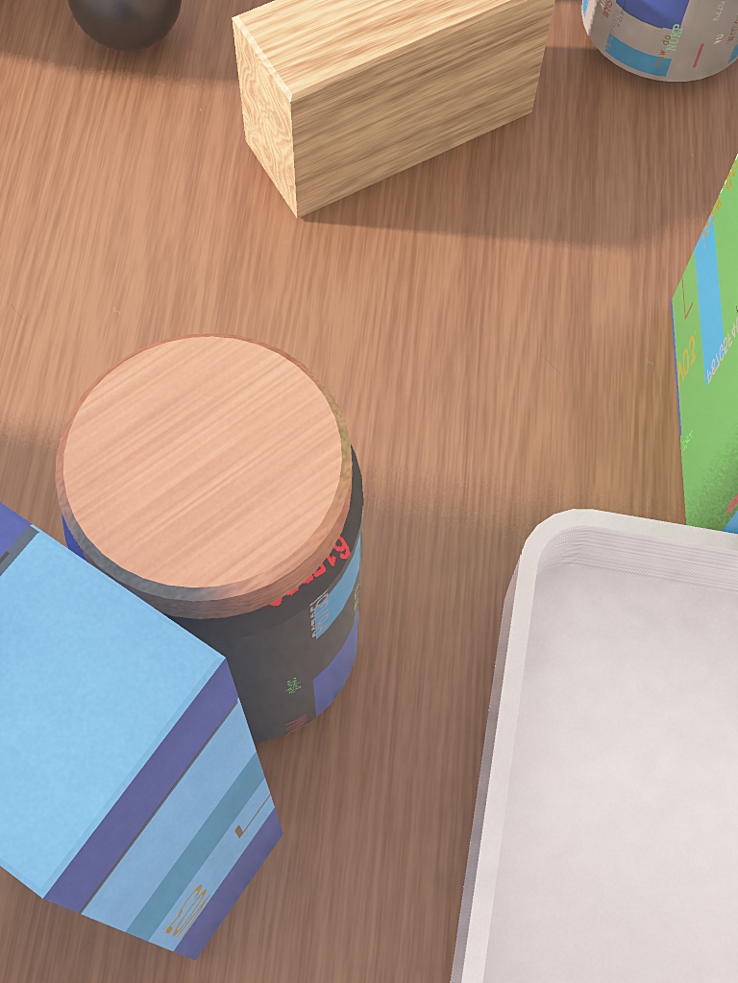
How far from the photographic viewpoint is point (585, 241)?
40.6 centimetres

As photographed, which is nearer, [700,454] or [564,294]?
[700,454]

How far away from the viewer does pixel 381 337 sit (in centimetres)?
39.0

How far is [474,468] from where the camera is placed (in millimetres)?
372

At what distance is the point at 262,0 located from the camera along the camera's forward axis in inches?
17.60

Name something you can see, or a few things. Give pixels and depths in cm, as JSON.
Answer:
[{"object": "block", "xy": [379, 84], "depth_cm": 37.0}]

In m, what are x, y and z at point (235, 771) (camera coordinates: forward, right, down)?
(0.220, -0.024, 0.051)

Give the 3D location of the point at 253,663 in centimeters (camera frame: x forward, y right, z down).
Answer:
(26.1, -2.5, 3.7)

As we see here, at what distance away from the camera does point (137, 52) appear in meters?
0.436

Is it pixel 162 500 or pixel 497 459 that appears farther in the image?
pixel 497 459

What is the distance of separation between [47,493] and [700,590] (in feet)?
0.645

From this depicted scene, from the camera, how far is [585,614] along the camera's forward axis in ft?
1.149

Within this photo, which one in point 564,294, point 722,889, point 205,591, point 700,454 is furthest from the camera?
point 564,294

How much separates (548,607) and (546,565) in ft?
0.039

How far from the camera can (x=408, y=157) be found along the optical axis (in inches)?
16.16

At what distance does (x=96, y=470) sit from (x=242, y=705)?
0.271 feet

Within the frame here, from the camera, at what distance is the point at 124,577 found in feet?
0.746

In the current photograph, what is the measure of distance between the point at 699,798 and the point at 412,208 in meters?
0.211
